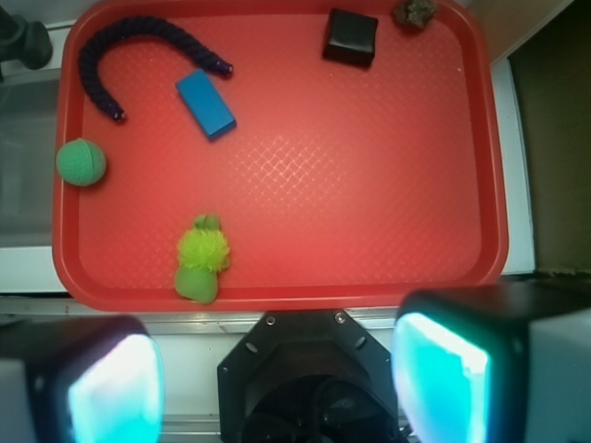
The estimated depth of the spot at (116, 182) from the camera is 0.292 meters.
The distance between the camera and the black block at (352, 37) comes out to 0.296 meters.
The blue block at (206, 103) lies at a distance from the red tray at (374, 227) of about 0.195 meters.
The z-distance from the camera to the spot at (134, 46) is 0.302 meters.
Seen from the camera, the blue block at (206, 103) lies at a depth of 0.294 meters.
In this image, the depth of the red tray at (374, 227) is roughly 0.305 meters.
